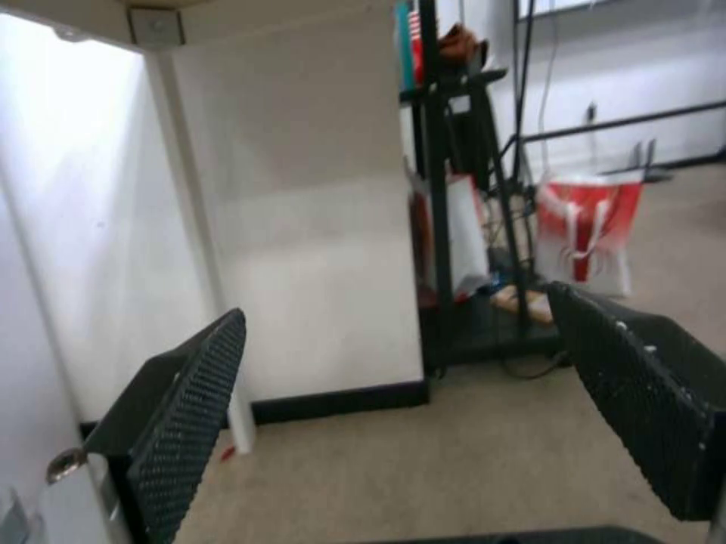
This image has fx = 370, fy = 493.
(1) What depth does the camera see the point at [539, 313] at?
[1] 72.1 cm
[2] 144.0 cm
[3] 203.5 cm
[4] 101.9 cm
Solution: 4
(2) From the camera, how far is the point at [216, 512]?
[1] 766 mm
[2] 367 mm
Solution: 1
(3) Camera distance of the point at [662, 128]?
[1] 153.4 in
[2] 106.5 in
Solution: 2
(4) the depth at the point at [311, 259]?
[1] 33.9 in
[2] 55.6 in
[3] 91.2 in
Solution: 1
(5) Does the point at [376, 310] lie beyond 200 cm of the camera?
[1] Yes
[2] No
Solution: 2
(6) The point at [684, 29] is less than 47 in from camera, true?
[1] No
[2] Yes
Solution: 1
